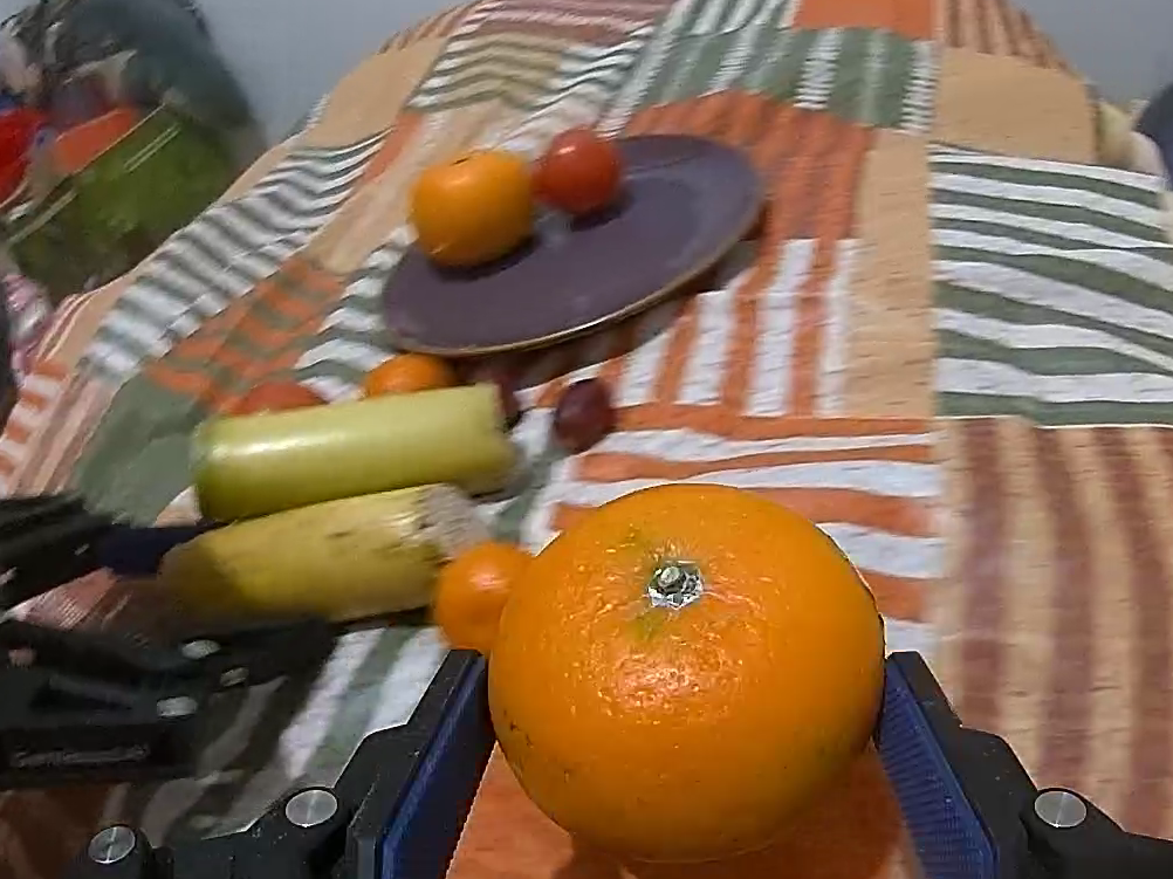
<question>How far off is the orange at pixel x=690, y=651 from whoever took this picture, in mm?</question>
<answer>The depth is 93 millimeters.</answer>
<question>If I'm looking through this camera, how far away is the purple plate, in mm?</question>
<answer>332 millimeters or so.</answer>
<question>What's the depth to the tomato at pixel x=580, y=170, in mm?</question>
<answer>333 millimeters or so.</answer>
